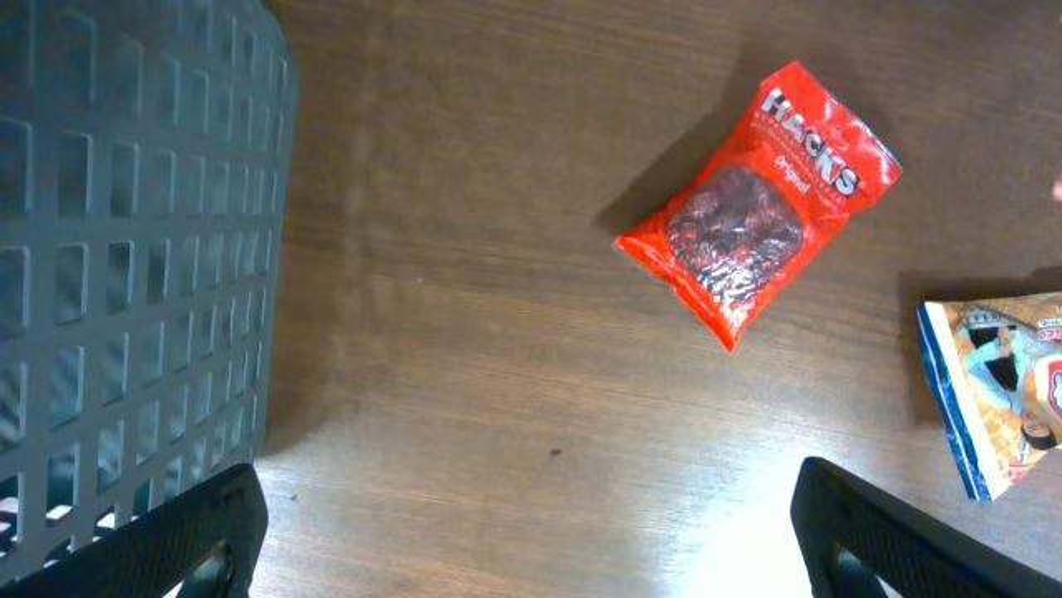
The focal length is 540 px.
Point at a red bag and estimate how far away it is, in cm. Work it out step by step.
Location: (802, 168)
Edges: (678, 293), (848, 111)
Span in the image = sqrt((848 - 678)^2 + (293 - 111)^2) = 249 px
Real span: about 16.1 cm
Depth = focal length * real span / span in the image = 540 * 16.1 / 249 = 34.9 cm
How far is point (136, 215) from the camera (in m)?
0.21
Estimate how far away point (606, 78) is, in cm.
37.2
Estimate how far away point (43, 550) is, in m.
0.19
